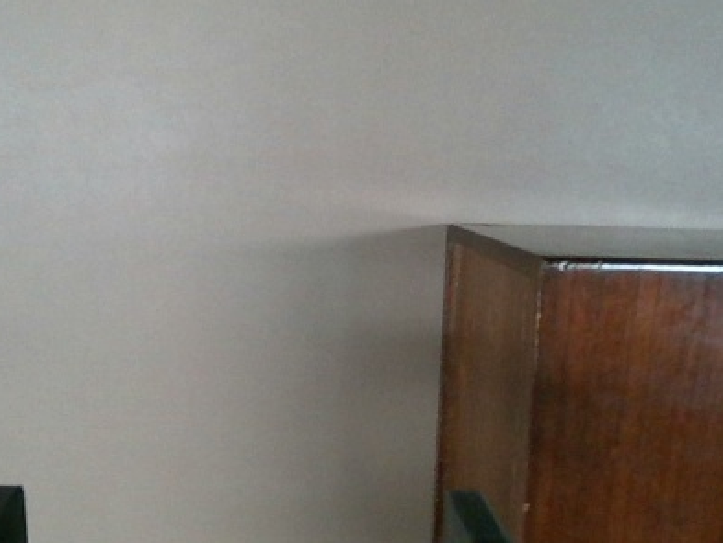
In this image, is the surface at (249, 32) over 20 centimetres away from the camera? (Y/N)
Y
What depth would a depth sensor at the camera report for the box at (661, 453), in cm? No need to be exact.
Approximately 33 centimetres.
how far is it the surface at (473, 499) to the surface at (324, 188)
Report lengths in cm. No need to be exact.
roughly 37 centimetres
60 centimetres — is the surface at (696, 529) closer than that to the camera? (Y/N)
Y
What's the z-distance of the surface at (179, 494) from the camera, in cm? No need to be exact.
Maybe 54 centimetres.
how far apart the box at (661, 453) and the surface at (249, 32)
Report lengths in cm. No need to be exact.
My estimate is 37 centimetres.
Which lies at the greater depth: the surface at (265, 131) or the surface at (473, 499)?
The farther one is the surface at (265, 131).
